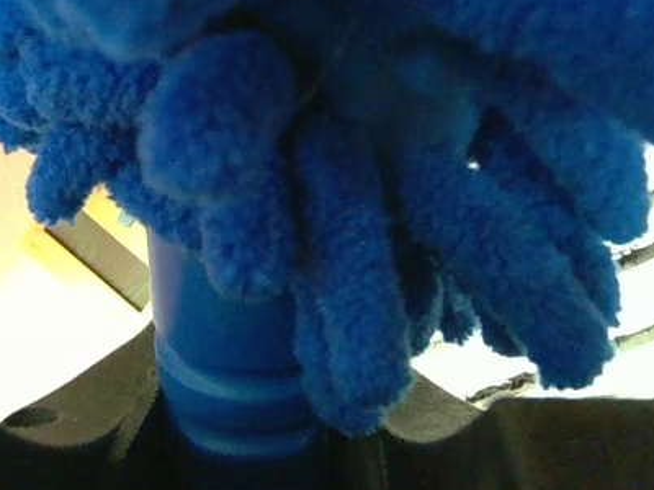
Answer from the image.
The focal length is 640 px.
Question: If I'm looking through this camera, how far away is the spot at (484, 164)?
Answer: 6.9 centimetres.

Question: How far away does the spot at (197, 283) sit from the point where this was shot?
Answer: 7.4 centimetres.

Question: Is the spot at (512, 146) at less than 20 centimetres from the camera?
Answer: Yes.

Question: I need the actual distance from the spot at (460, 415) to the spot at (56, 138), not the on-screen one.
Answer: 5.5 centimetres.

